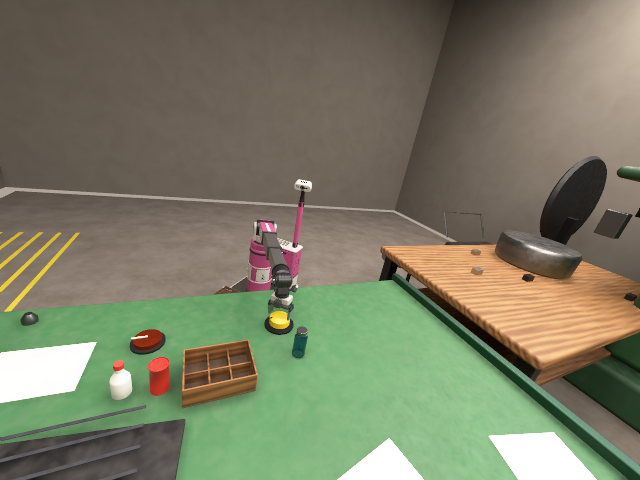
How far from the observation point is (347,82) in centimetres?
612.5

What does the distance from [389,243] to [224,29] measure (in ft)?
16.315

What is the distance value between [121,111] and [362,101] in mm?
4921

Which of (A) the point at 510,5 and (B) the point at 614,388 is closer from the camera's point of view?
(B) the point at 614,388

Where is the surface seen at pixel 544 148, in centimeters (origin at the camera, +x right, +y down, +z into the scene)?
(393.1, -160.2, 473.9)

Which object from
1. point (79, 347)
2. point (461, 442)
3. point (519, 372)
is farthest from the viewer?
point (519, 372)

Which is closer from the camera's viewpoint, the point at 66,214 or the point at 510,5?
the point at 66,214

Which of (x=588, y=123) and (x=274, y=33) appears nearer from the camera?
(x=588, y=123)

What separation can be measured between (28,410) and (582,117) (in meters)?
6.575

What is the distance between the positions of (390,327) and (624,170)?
250.8 centimetres

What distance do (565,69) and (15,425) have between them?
700.8 centimetres

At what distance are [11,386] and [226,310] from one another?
0.725 metres

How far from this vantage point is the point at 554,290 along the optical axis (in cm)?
231.3

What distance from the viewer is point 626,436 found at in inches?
83.18

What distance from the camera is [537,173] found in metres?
4.835

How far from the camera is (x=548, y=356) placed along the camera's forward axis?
4.758 feet

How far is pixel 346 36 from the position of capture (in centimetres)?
573.3

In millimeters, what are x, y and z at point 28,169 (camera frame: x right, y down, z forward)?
(-4949, -1197, 4594)

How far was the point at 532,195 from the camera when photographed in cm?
490.5

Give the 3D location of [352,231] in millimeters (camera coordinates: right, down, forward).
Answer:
(675, -177, 5625)

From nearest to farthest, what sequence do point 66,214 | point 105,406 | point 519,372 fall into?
point 105,406
point 519,372
point 66,214

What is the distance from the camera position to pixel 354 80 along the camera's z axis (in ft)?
20.241

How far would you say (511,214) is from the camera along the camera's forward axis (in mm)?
5226
